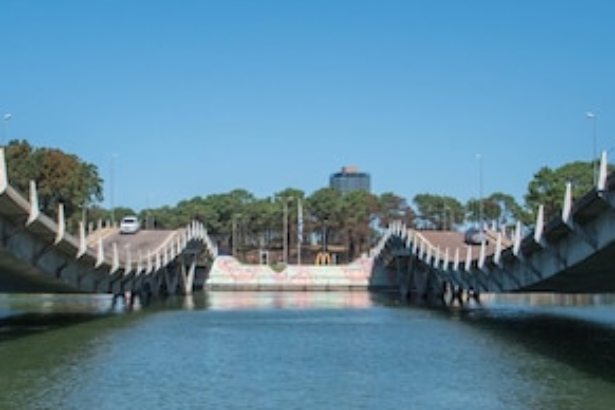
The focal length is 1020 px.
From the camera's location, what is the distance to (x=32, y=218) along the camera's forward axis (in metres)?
40.8

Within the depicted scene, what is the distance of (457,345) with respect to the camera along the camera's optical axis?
4498 centimetres

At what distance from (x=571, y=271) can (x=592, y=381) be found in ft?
50.6

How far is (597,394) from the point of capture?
1146 inches

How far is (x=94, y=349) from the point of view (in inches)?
1622

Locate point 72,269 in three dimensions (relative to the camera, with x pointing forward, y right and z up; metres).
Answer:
(54.24, -12.69, -3.49)

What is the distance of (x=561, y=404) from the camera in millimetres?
26933

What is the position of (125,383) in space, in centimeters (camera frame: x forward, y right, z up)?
(3005, -545, -536)

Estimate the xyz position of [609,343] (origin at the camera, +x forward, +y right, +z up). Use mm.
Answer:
(47974, 14019, -6466)

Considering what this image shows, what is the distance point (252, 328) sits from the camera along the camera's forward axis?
5469 cm

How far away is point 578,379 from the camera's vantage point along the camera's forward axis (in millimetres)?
32751

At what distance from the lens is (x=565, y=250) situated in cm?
4575

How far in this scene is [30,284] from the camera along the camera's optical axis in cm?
5214
